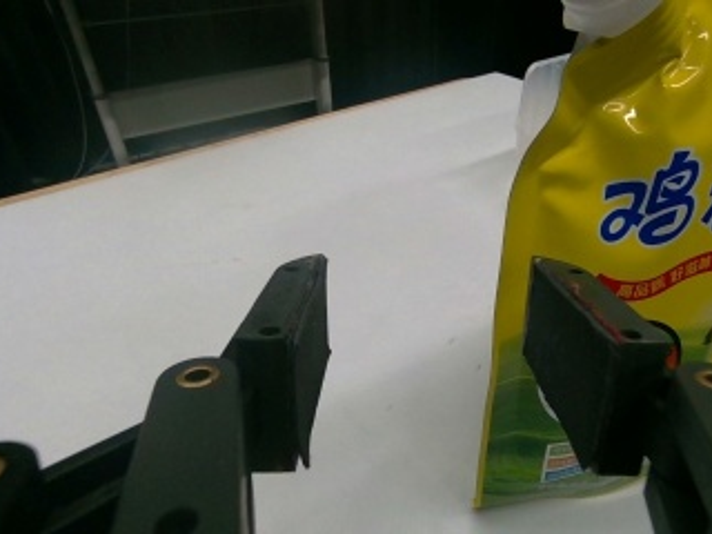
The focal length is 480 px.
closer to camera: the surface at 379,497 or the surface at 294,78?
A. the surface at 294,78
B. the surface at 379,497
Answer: B
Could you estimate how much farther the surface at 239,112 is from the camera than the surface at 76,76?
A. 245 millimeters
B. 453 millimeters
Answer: A
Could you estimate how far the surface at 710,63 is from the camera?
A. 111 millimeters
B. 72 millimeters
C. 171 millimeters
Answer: A
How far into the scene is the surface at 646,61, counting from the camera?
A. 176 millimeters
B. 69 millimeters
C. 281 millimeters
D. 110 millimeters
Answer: D
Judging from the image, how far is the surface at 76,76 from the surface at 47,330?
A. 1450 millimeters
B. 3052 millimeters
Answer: A
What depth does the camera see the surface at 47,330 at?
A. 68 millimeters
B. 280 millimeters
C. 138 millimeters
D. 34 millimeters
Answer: B
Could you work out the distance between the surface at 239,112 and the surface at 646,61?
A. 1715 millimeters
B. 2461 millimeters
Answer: A
